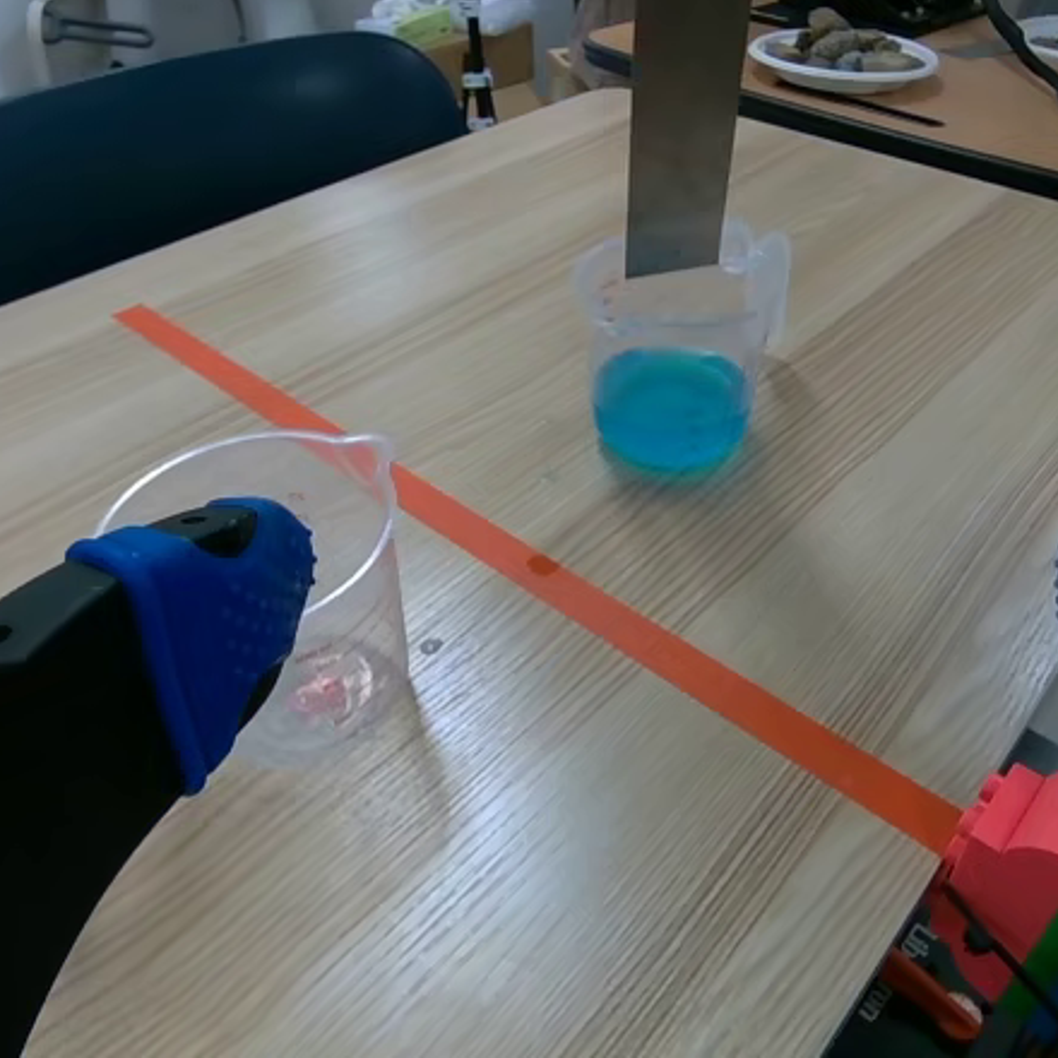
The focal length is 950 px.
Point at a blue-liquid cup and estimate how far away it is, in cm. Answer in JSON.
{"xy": [681, 337], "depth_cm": 40.0}
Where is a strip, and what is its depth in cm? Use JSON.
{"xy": [917, 811], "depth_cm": 31.1}
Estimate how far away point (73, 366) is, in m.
0.520
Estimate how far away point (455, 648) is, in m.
0.366
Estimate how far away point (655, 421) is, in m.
0.427
